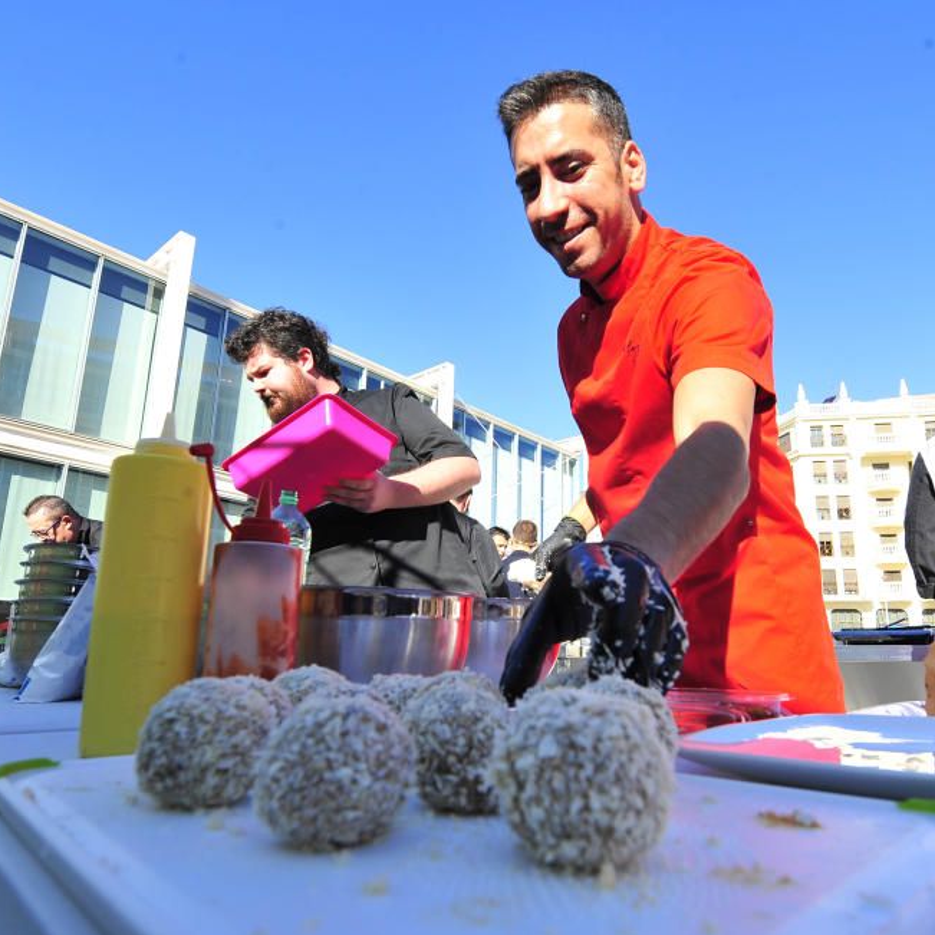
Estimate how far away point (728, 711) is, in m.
0.97
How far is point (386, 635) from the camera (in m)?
1.02
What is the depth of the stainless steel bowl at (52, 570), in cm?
161.8
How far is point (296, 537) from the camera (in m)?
1.21
